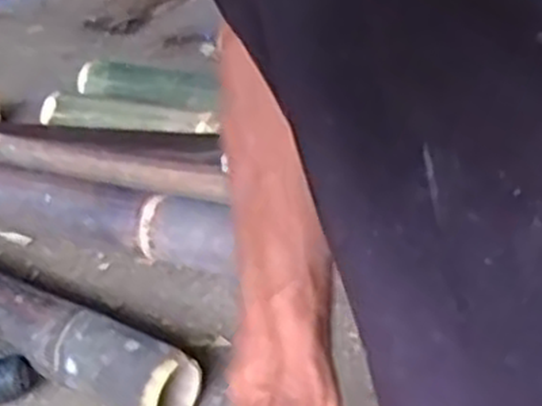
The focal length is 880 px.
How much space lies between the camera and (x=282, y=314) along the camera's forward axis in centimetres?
38.3

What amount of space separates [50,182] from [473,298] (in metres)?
0.617

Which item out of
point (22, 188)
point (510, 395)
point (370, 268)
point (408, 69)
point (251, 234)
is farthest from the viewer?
point (22, 188)

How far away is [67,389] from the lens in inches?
25.51

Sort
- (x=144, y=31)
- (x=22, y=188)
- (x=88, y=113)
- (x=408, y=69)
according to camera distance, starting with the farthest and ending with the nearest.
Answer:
(x=144, y=31), (x=88, y=113), (x=22, y=188), (x=408, y=69)

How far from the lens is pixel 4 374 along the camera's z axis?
631 millimetres

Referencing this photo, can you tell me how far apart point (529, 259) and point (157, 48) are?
109.0 centimetres

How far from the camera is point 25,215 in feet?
2.727

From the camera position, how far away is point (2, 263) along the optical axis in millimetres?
819

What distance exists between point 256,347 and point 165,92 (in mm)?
642

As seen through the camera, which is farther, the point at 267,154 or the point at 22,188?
the point at 22,188

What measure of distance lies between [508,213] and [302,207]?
168 mm

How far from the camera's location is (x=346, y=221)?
0.218m

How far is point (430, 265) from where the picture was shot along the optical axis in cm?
23.0

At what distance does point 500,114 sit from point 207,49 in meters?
1.043

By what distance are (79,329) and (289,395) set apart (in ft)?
0.971

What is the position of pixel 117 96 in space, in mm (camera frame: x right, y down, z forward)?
(-177, -122, 998)

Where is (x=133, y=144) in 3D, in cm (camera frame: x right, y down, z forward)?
(-14.0, -6.0, 88.4)

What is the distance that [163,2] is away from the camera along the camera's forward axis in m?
1.397

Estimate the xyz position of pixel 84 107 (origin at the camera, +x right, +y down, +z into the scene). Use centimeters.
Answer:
(-20.8, -10.7, 96.6)

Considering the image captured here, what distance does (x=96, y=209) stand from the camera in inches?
30.40

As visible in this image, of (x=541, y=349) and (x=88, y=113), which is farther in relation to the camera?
(x=88, y=113)

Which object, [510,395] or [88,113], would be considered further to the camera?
[88,113]
